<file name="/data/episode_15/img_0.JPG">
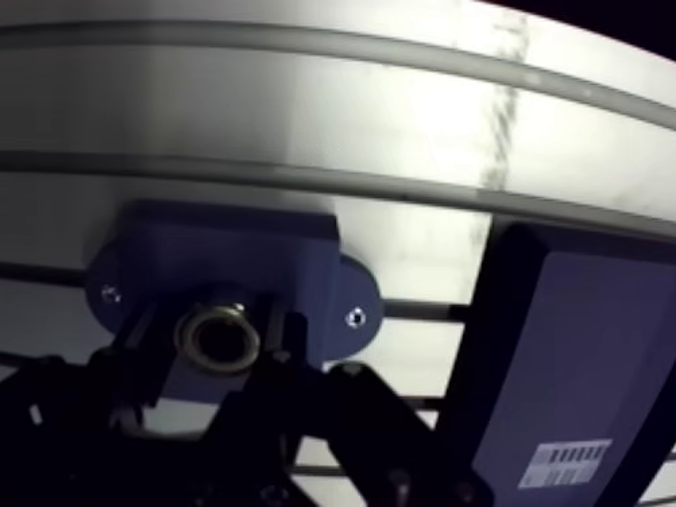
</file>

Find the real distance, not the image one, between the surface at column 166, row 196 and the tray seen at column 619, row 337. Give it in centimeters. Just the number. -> 21.0
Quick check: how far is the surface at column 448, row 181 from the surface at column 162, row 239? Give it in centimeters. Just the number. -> 10.4
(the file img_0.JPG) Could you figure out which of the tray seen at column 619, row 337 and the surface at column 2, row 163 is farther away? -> tray seen at column 619, row 337
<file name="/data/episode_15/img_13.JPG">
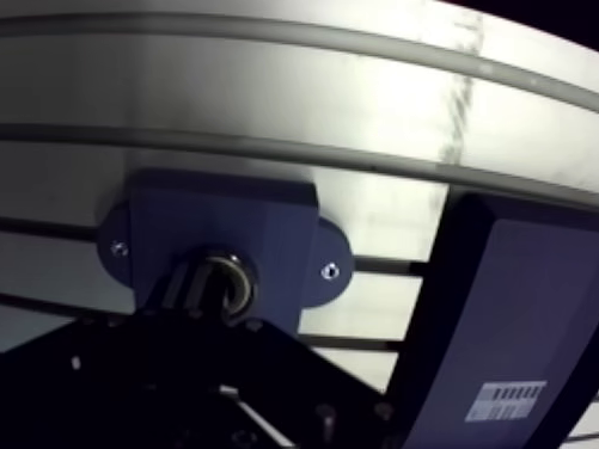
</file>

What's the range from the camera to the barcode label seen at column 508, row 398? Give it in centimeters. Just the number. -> 25.8
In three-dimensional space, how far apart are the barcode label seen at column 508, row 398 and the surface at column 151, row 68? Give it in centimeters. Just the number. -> 27.6
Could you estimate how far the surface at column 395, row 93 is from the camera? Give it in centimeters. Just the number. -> 18.1
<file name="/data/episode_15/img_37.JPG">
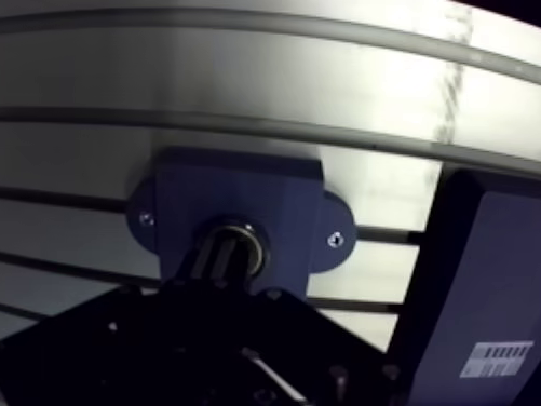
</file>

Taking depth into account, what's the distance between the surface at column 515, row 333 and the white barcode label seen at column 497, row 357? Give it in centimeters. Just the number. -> 2.5
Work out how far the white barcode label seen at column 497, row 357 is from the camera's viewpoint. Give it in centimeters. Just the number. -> 24.4
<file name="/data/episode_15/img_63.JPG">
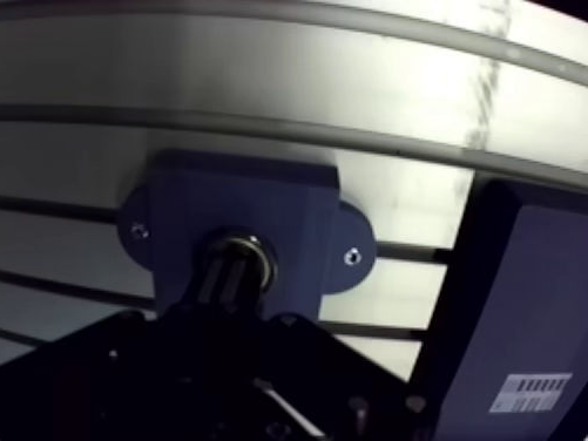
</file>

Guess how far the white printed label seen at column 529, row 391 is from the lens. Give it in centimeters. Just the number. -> 24.0
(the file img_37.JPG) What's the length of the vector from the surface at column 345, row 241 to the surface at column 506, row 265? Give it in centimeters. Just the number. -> 10.1
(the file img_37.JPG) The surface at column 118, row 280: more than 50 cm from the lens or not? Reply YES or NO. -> NO
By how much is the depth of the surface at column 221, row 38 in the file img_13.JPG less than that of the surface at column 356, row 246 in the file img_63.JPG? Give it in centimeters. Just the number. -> 2.7
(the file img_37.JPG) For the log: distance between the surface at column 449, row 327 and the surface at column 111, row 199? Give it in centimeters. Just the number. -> 21.6
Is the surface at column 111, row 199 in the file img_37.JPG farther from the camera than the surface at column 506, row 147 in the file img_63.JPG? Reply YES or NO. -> YES
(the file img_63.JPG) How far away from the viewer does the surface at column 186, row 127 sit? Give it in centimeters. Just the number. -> 18.8
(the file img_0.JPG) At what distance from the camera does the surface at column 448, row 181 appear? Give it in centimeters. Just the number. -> 18.9
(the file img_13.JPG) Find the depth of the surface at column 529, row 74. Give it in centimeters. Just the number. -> 18.3
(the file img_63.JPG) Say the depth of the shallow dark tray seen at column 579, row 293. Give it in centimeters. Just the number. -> 20.6
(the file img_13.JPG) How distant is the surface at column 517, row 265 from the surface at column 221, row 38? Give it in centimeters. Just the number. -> 17.5
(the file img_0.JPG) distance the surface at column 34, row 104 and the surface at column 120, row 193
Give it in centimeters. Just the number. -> 5.0
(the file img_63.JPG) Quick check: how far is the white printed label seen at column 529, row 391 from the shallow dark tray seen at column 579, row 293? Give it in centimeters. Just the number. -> 7.6
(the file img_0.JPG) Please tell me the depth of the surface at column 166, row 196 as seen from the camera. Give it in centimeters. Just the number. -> 18.4
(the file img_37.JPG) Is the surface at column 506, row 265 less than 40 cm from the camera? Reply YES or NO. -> YES
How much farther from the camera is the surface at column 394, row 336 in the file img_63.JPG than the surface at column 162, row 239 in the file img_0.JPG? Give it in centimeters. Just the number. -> 6.7
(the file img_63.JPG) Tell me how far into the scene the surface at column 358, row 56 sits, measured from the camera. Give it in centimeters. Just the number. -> 16.8
